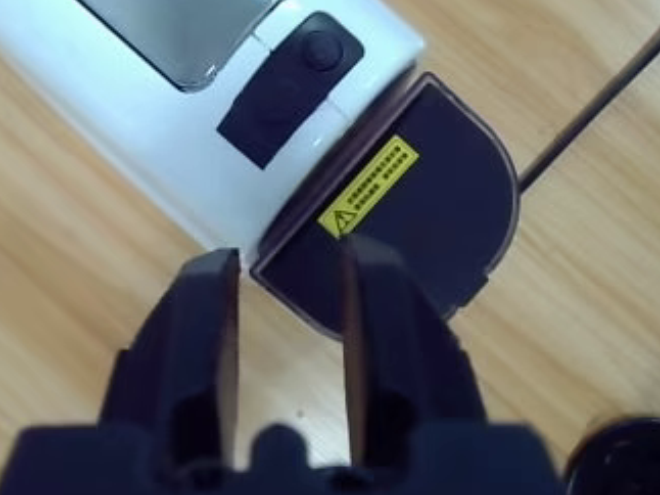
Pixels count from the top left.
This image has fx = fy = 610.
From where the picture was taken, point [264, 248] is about 231 millimetres away.
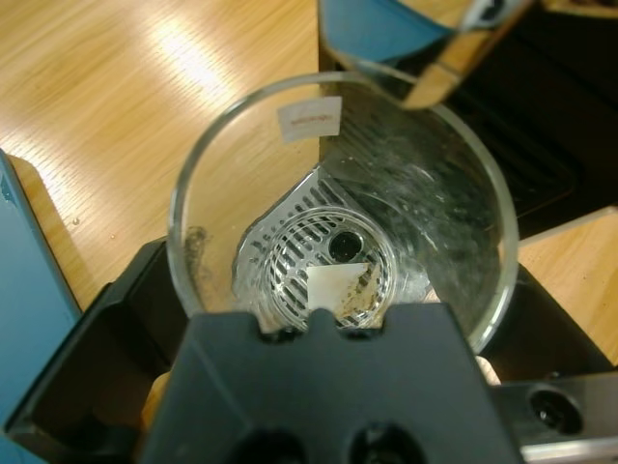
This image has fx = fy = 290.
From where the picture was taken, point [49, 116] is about 188 millimetres away.
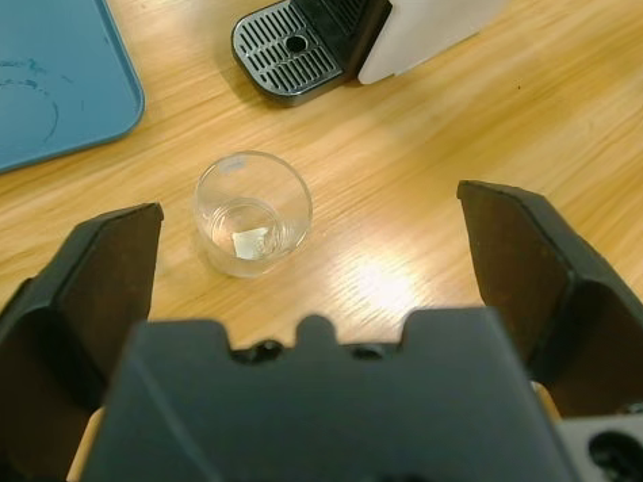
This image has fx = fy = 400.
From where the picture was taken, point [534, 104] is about 430 millimetres away.
